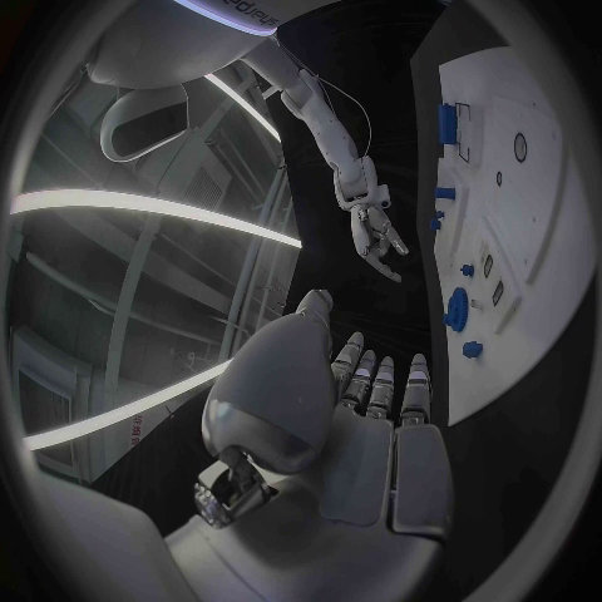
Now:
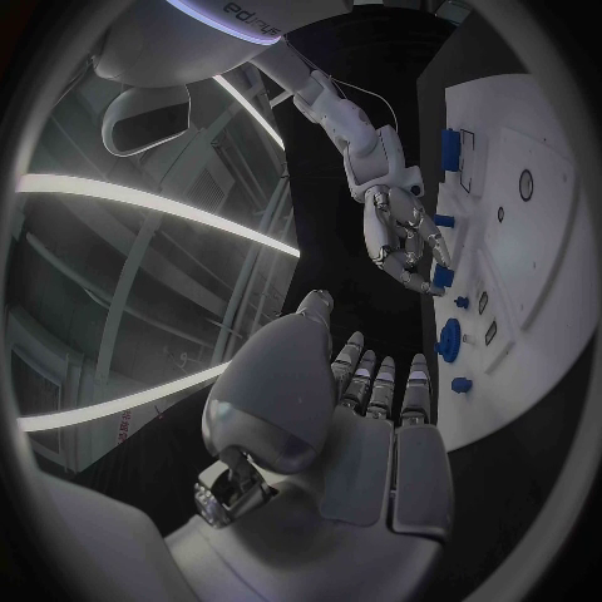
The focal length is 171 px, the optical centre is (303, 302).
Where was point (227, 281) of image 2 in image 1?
[230, 277]
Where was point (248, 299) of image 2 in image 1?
[252, 293]
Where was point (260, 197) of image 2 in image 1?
[258, 191]
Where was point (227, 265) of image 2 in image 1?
[229, 261]
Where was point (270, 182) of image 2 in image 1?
[267, 175]
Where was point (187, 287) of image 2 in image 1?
[190, 287]
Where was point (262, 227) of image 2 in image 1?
[262, 221]
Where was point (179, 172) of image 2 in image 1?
[176, 173]
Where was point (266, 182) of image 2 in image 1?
[263, 175]
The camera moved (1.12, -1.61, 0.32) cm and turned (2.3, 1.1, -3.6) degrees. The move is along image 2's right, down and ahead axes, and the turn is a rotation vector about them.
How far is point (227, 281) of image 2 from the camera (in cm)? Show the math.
In image 1: (230, 277)
Lens distortion: small
Without the rotation = (230, 277) rotated by (-2.3, -1.1, 3.6) degrees = (228, 279)
Shift in y = 279 - 281 = -2 px, too small to triangulate
Depth ≈ 252.9 cm
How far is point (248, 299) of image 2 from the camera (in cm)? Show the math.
In image 1: (252, 293)
Lens distortion: small
Without the rotation = (252, 293) rotated by (-2.3, -1.1, 3.6) degrees = (249, 297)
Shift in y = 297 - 299 = -2 px, too small to triangulate
Depth ≈ 250.1 cm
